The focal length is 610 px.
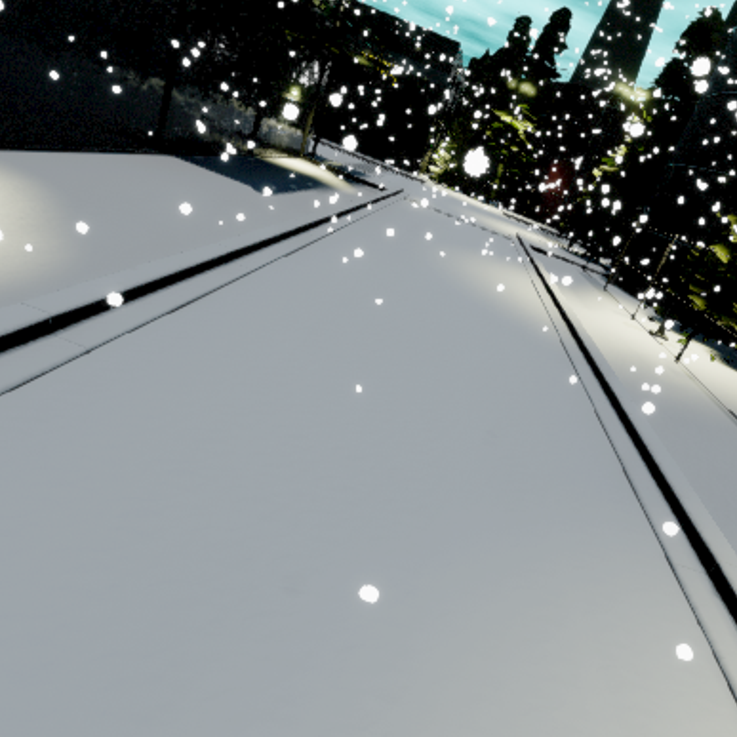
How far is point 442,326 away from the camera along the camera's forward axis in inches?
482

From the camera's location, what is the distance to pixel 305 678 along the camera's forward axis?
356 centimetres

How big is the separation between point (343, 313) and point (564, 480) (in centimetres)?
506

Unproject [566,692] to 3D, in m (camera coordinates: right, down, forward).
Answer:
(1.41, 2.30, 4.06)

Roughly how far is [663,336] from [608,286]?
379 inches

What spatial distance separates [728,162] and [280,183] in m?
18.3

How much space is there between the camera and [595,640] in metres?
4.67

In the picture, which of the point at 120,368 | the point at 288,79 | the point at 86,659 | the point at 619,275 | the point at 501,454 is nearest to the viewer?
the point at 86,659

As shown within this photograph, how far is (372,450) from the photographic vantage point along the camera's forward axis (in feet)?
21.3

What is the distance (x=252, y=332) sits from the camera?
857 centimetres

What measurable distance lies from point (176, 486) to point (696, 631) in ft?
15.7

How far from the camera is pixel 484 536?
5625 mm

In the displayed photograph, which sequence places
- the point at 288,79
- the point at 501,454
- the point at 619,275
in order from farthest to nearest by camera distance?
the point at 619,275 → the point at 288,79 → the point at 501,454

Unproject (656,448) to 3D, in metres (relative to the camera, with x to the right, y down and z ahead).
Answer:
(4.28, 1.19, 8.68)

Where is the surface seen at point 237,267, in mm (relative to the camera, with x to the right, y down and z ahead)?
(-2238, -1711, 10964)

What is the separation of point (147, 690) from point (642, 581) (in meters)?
4.67

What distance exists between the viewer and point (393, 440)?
6.85 m

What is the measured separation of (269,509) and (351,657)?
60.5 inches

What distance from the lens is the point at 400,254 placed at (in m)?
18.2

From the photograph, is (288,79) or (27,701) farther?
(288,79)

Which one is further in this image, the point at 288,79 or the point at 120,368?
the point at 288,79

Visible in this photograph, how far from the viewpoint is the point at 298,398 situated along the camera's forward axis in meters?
7.09

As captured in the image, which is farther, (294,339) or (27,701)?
(294,339)
